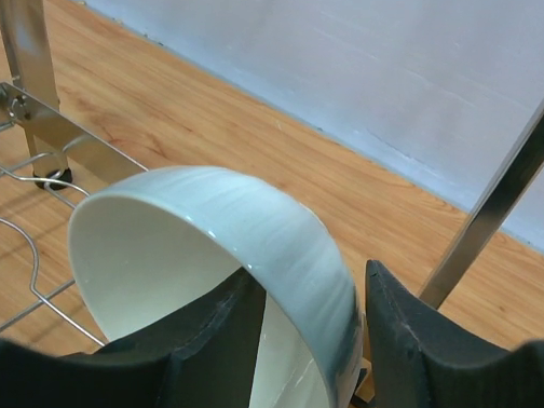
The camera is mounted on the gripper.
* **the white bowl at (x=184, y=261) separation from fingertips:** 0.07m
